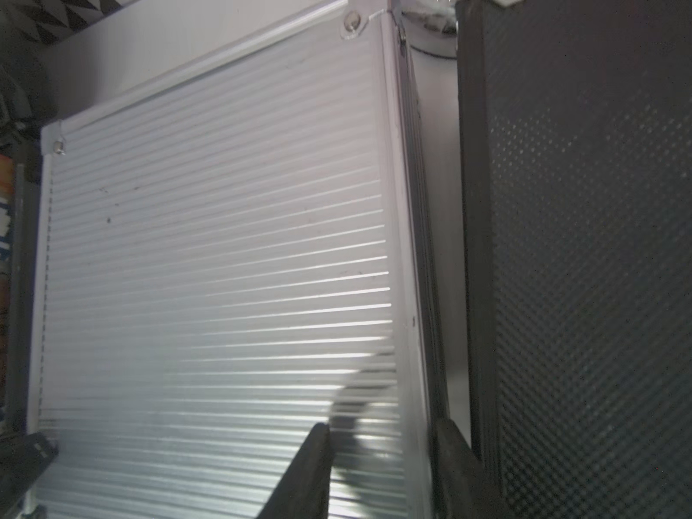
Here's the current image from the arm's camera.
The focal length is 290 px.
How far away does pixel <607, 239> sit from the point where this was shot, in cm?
approx. 7.9 cm
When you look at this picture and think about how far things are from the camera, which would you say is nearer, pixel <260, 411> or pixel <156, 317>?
pixel <260, 411>
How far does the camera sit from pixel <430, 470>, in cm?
approx. 8.0 cm
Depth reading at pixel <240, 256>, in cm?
approx. 10.8 cm
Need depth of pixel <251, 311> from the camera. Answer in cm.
approx. 10.4 cm
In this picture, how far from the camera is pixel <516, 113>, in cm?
approx. 9.0 cm
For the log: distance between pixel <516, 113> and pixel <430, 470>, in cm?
approx. 10.2 cm
